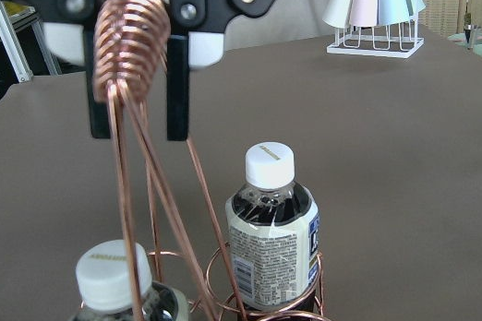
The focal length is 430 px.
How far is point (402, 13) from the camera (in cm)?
101.8
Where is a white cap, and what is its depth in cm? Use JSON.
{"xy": [270, 160], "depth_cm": 25.7}
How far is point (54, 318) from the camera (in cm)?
44.9
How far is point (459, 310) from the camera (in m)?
0.40
